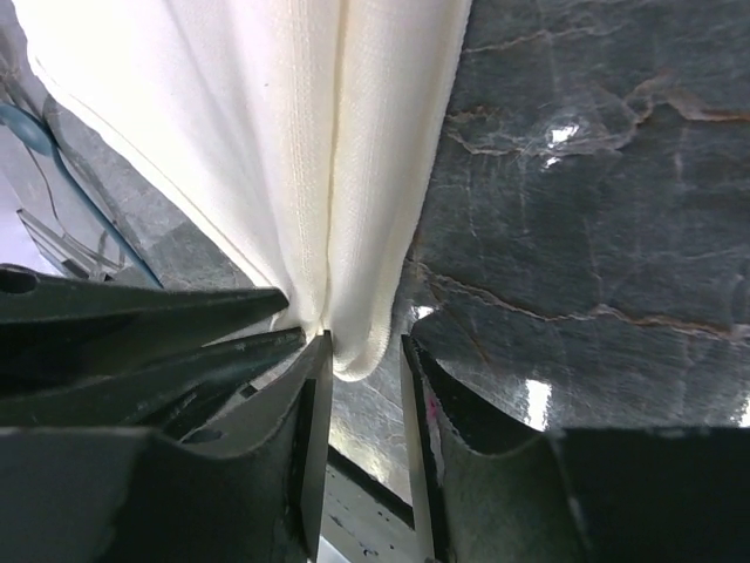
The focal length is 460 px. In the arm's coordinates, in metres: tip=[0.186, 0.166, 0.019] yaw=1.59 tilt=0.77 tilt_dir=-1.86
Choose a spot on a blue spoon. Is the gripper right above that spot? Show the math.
Blue spoon: at (27, 128)
Spot straight below the gripper: (383, 333)
Gap right in the image ≈ -0.333 m
Gap up in the image ≈ -0.004 m
Image right, in the arm's axes = (cos(yaw), sin(yaw)) = (cos(1.59), sin(1.59)) = (-0.019, 1.000)
Image up, in the arm's axes = (-sin(yaw), cos(yaw)) = (-1.000, -0.019)
Move = gap right × image right + gap up × image up = -0.333 × (-0.019, 1.000) + (-0.004) × (-1.000, -0.019) = (0.010, -0.333) m
Goal = tip + move = (0.186, 0.166) + (0.010, -0.333) = (0.196, -0.167) m
Distance to move = √(0.010² + (-0.333)²) = 0.333 m
Lined up (within 0.02 m)? 0.333 ≥ 0.02, so no
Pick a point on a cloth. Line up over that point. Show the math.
Cloth: at (283, 117)
Spot straight below the gripper: (383, 333)
Gap right in the image ≈ -0.034 m
Gap up in the image ≈ 0.066 m
Image right, in the arm's axes = (cos(yaw), sin(yaw)) = (cos(1.59), sin(1.59)) = (-0.019, 1.000)
Image up, in the arm's axes = (-sin(yaw), cos(yaw)) = (-1.000, -0.019)
Move = gap right × image right + gap up × image up = -0.034 × (-0.019, 1.000) + 0.066 × (-1.000, -0.019) = (-0.065, -0.035) m
Goal = tip + move = (0.186, 0.166) + (-0.065, -0.035) = (0.121, 0.131) m
Distance to move = √((-0.065)² + (-0.035)²) = 0.074 m
Already lined up (within 0.02 m)? 0.074 ≥ 0.02, so no
